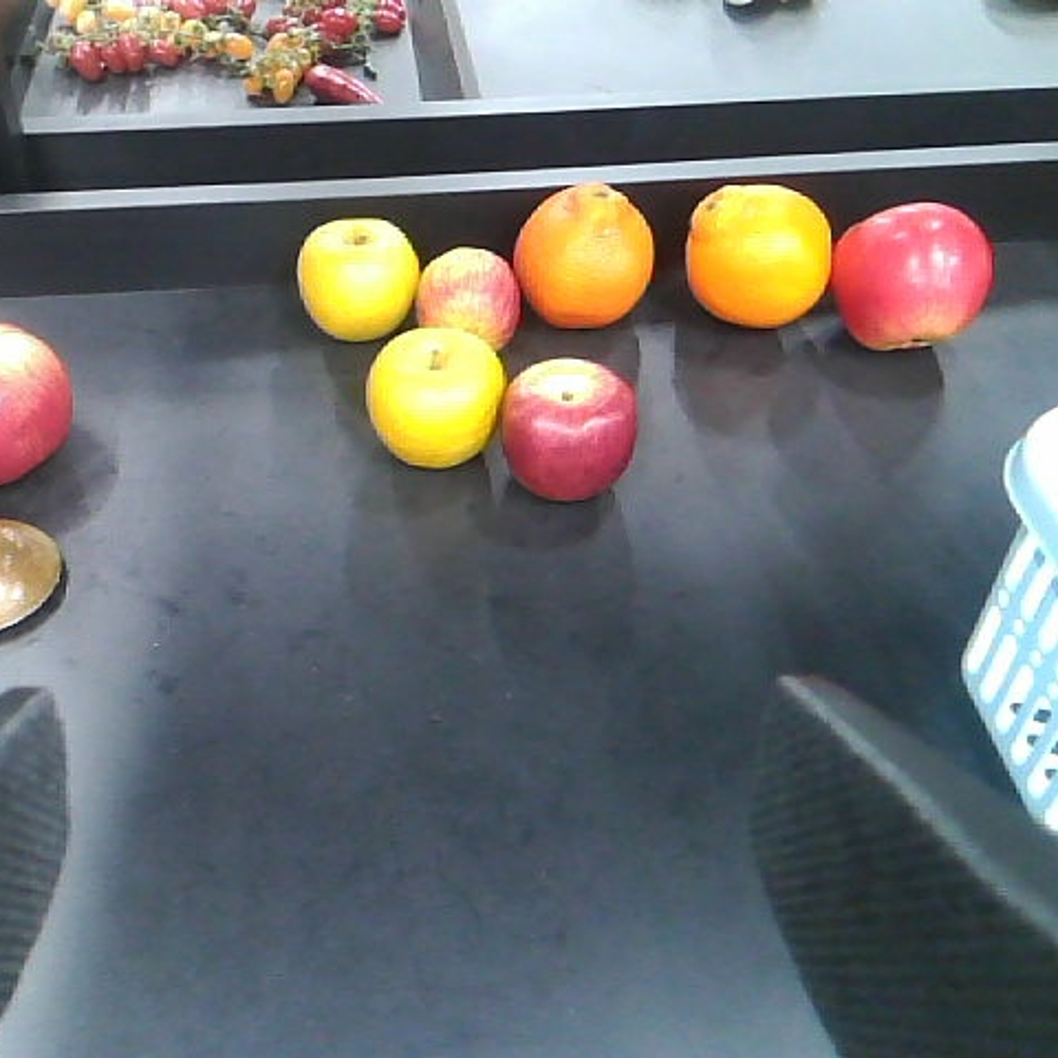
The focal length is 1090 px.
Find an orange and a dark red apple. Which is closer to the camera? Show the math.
Orange: pixel (583, 258), depth ≈ 69.5 cm
Dark red apple: pixel (567, 408), depth ≈ 59.2 cm
Compare the depths: 59.2 < 69.5
Answer: dark red apple
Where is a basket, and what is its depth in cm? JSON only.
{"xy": [1056, 649], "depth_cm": 43.7}
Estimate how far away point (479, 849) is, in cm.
47.8
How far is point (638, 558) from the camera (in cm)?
59.9
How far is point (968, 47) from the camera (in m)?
1.03
